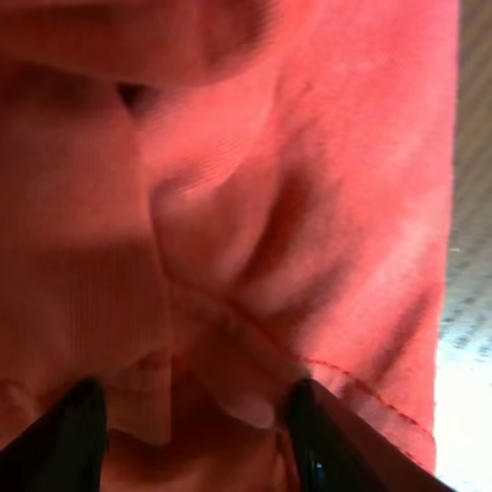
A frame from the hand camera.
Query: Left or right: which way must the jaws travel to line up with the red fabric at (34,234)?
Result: Left
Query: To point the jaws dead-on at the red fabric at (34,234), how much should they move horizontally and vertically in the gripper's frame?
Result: 33 millimetres left; 35 millimetres up
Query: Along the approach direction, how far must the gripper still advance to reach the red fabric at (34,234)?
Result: About 11 millimetres
